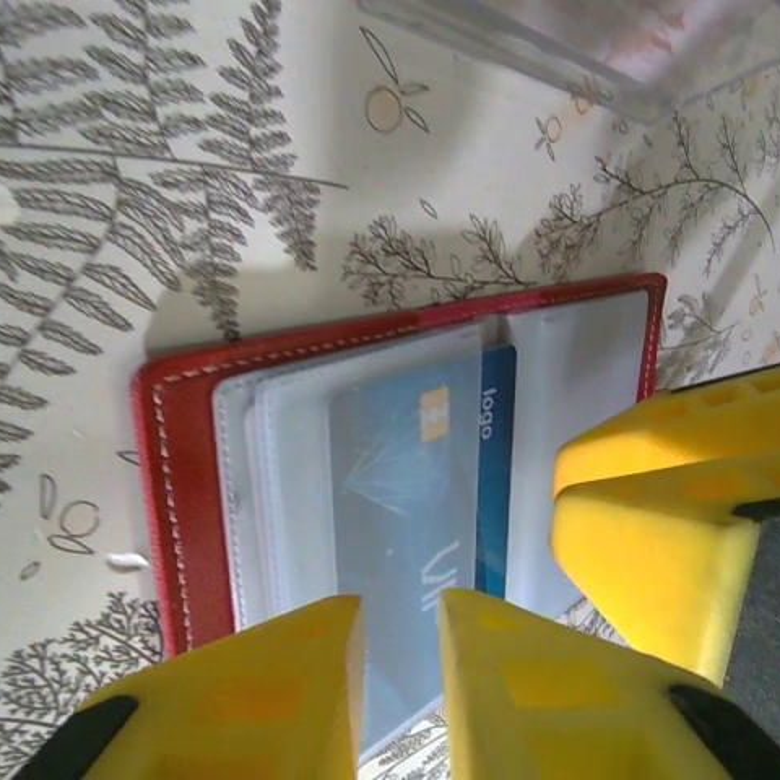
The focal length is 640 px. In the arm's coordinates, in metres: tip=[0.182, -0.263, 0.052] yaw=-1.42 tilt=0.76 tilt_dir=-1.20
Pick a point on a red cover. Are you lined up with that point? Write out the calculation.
Red cover: at (174, 389)
Spot straight below the gripper: (291, 547)
Error right in the image ≈ -0.016 m
Error up in the image ≈ 0.033 m
Image right, in the arm's axes = (cos(yaw), sin(yaw)) = (cos(-1.42), sin(-1.42)) = (0.150, -0.989)
Image up, in the arm's axes = (-sin(yaw), cos(yaw)) = (0.989, 0.150)
Move = error right * image right + error up * image up = -0.016 * (0.150, -0.989) + 0.033 * (0.989, 0.150) = (0.030, 0.021) m
Goal = tip + move = (0.182, -0.263) + (0.030, 0.021) = (0.212, -0.242) m
Length of the move = sqrt(0.030^2 + 0.021^2) = 0.037 m
Lined up (within 0.02 m)? 0.037 >= 0.02, so no
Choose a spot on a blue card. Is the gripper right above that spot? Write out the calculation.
Blue card: at (405, 429)
Spot straight below the gripper: (291, 547)
Error right in the image ≈ 0.028 m
Error up in the image ≈ 0.016 m
Image right, in the arm's axes = (cos(yaw), sin(yaw)) = (cos(-1.42), sin(-1.42)) = (0.150, -0.989)
Image up, in the arm's axes = (-sin(yaw), cos(yaw)) = (0.989, 0.150)
Move = error right * image right + error up * image up = 0.028 * (0.150, -0.989) + 0.016 * (0.989, 0.150) = (0.020, -0.025) m
Goal = tip + move = (0.182, -0.263) + (0.020, -0.025) = (0.202, -0.288) m
Length of the move = sqrt(0.020^2 + (-0.025)^2) = 0.032 m
Lined up (within 0.02 m)? 0.032 >= 0.02, so no
